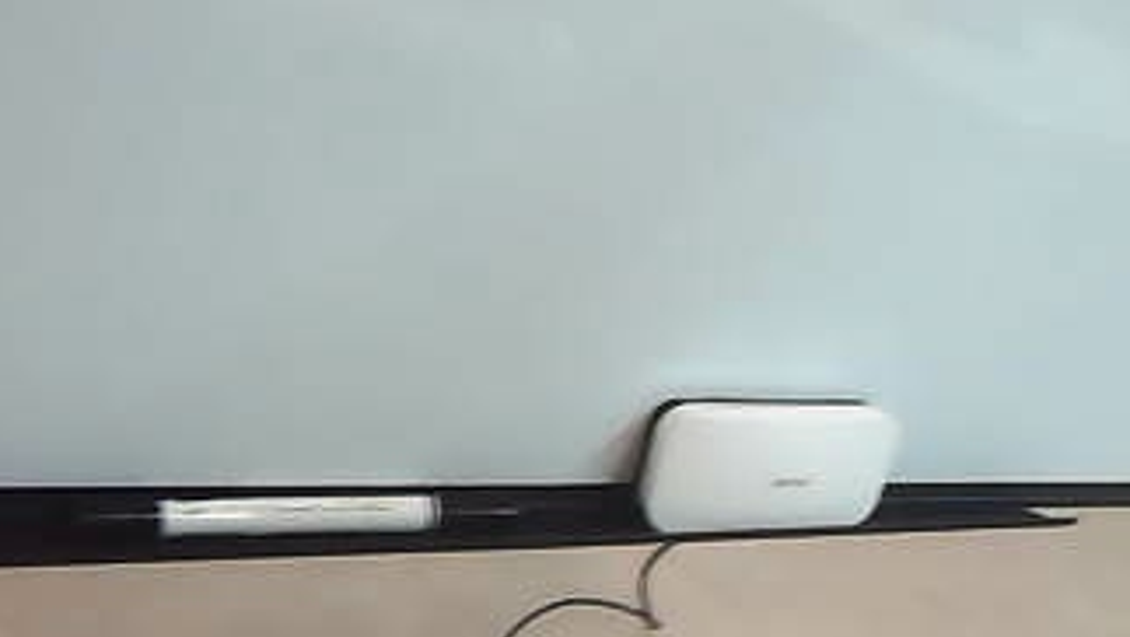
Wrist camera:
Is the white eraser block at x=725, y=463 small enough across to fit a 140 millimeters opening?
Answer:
Yes.
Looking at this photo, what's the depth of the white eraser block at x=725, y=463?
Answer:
717 millimeters.
